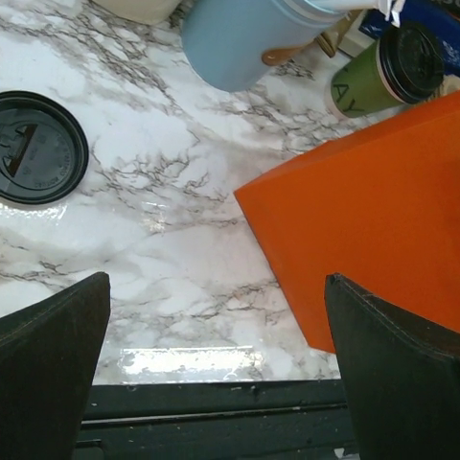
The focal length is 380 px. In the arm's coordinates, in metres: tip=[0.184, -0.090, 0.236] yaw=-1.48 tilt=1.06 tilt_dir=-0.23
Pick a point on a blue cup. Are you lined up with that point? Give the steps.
Blue cup: pixel (234, 38)
Where the gripper would land if lowered vertically: (107, 275)
Gap right in the image: about 0.091 m
Gap up in the image: about 0.215 m
Image right, in the arm's axes = (cos(yaw), sin(yaw)) = (cos(-1.48), sin(-1.48)) = (0.091, -0.996)
Image up, in the arm's axes = (-sin(yaw), cos(yaw)) = (0.996, 0.091)
Move = gap right * image right + gap up * image up = 0.091 * (0.091, -0.996) + 0.215 * (0.996, 0.091) = (0.222, -0.071) m
Goal = tip + move = (0.184, -0.090) + (0.222, -0.071) = (0.406, -0.161) m
Distance to move = sqrt(0.222^2 + (-0.071)^2) = 0.233 m
Lined up (within 0.02 m)? 0.233 >= 0.02, so no
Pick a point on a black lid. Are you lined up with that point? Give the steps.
Black lid: pixel (25, 144)
Where the gripper would land if lowered vertically: (107, 275)
Gap right in the image: about -0.072 m
Gap up in the image: about 0.111 m
Image right, in the arm's axes = (cos(yaw), sin(yaw)) = (cos(-1.48), sin(-1.48)) = (0.091, -0.996)
Image up, in the arm's axes = (-sin(yaw), cos(yaw)) = (0.996, 0.091)
Move = gap right * image right + gap up * image up = -0.072 * (0.091, -0.996) + 0.111 * (0.996, 0.091) = (0.104, 0.082) m
Goal = tip + move = (0.184, -0.090) + (0.104, 0.082) = (0.288, -0.008) m
Distance to move = sqrt(0.104^2 + 0.082^2) = 0.132 m
Lined up (within 0.02 m)? 0.132 >= 0.02, so no
